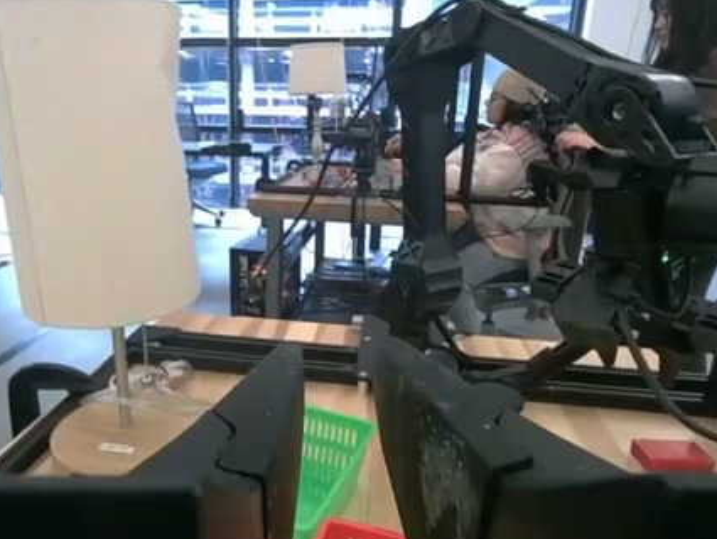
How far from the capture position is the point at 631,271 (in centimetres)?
46.9

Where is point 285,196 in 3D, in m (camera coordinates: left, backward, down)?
(0.274, -2.015, -0.270)

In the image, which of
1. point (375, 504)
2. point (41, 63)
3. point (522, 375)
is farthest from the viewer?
point (522, 375)

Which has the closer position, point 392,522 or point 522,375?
point 392,522

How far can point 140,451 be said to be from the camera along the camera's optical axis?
479mm

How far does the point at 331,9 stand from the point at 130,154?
4318 mm

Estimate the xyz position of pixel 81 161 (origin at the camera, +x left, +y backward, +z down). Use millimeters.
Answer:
(203, -378, -79)

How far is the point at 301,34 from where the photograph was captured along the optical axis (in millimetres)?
4300

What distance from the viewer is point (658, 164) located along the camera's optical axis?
1.383 feet

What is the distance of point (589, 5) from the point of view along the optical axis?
407.7cm

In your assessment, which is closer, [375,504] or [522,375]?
[375,504]

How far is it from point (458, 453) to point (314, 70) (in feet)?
8.765

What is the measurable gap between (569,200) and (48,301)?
1966 millimetres

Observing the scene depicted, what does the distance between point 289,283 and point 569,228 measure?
1.208 m

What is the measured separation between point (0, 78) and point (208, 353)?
1.474 feet

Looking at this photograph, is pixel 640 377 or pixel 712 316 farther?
pixel 640 377

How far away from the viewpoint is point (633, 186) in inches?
17.55

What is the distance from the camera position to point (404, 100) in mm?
616

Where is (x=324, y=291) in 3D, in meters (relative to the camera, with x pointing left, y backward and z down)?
(0.189, -2.922, 0.117)

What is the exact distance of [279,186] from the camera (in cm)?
211.7

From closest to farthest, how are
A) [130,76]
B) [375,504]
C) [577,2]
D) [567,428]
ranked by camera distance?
[130,76] → [375,504] → [567,428] → [577,2]

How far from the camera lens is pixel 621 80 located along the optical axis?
43.2cm
